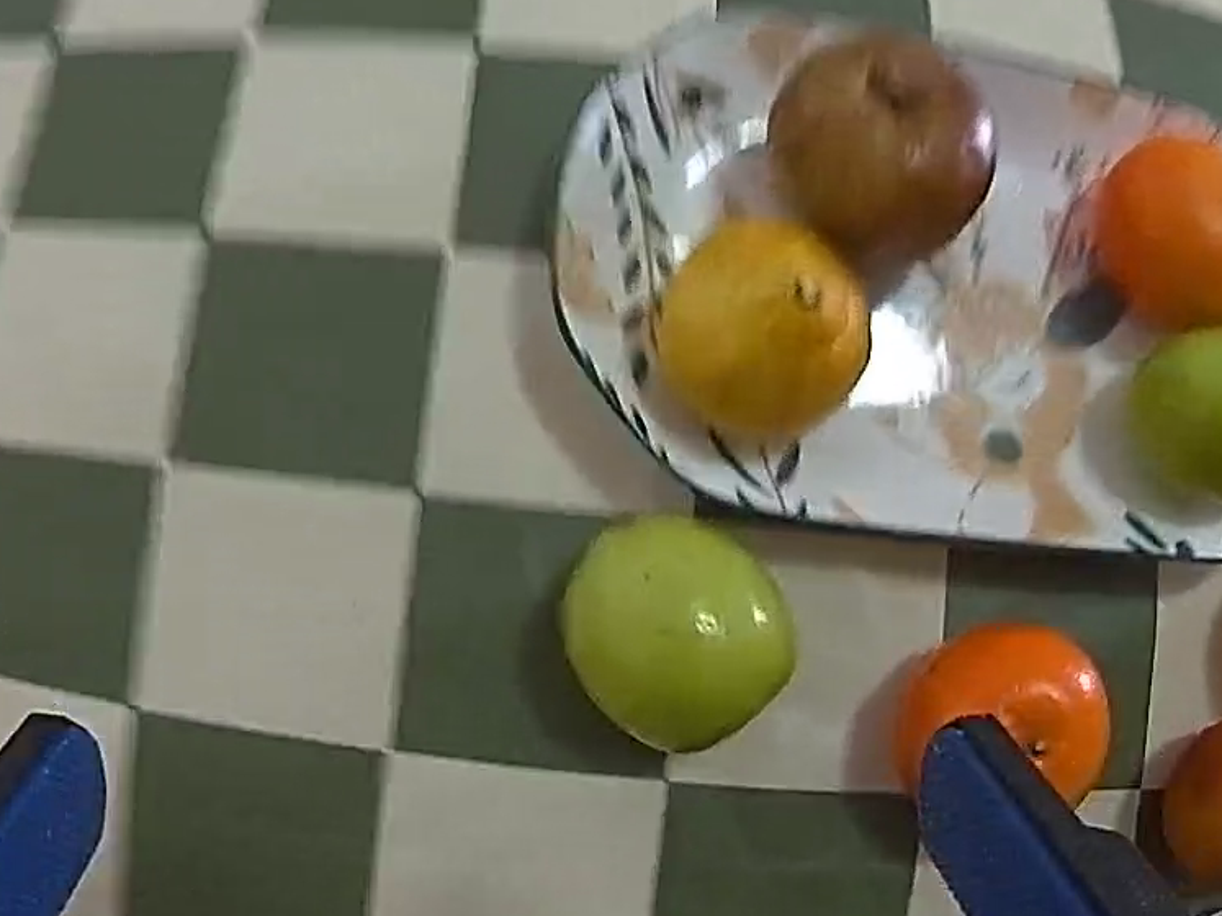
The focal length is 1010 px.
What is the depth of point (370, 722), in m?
0.278
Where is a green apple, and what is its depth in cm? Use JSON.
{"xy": [676, 653], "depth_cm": 23.5}
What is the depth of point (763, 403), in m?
0.240
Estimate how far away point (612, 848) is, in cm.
26.7
